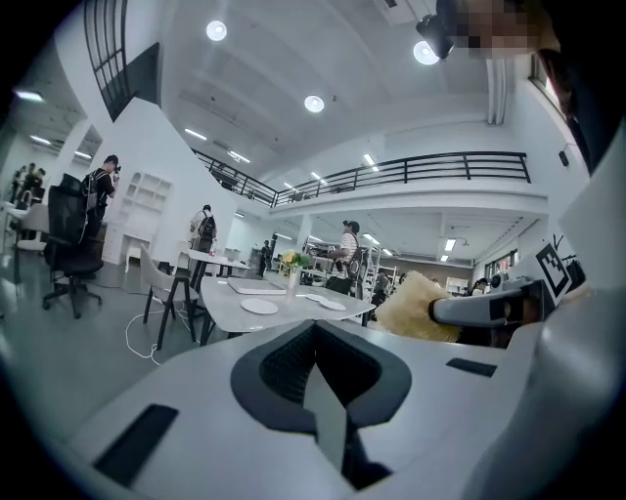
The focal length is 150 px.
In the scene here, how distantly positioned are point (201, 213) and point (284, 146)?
394.2cm

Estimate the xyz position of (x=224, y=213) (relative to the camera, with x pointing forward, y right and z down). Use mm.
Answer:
(3424, -2312, -907)

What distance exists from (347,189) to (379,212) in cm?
106.6

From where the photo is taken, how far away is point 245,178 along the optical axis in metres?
5.173

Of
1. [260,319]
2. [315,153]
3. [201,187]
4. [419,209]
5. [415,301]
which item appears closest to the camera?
[415,301]

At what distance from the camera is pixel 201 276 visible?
1391mm

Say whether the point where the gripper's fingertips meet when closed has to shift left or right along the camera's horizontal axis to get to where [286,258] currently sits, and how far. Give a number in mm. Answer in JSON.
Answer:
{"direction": "left", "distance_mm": 217}

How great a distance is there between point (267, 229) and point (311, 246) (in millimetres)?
2872

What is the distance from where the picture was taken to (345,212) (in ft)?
11.999

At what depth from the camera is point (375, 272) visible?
322.0cm

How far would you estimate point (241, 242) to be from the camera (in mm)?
5358

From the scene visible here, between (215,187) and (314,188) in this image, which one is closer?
(215,187)

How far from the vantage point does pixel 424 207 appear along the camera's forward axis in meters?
2.352

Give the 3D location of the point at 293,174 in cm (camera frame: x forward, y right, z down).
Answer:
(540.9, -79.3, -291.3)

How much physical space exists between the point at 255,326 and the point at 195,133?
6878 millimetres

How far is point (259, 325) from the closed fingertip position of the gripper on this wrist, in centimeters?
40.0

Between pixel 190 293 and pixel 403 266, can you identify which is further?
pixel 403 266

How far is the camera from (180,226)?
2.581 metres

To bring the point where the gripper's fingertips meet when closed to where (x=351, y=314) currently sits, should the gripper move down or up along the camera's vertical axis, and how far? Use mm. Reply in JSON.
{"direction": "down", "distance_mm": 303}

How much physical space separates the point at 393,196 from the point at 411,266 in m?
4.124

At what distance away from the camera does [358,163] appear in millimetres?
3935

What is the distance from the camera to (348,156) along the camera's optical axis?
13.259 feet

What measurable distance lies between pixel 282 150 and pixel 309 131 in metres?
1.544

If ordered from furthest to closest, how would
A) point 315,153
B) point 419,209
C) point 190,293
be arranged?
point 315,153
point 419,209
point 190,293

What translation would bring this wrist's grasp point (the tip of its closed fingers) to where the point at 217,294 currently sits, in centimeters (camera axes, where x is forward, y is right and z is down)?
(44.5, -42.2, 14.5)

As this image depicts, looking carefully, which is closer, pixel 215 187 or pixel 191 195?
pixel 191 195

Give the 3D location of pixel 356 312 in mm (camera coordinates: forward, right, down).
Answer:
(806, 247, 372)
